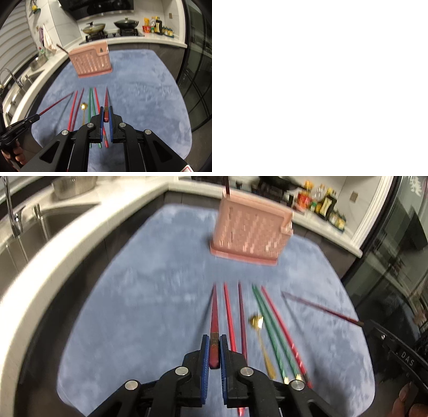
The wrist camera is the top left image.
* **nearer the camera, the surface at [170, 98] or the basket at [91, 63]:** surface at [170, 98]
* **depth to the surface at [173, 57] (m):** 0.663
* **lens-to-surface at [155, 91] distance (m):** 0.269
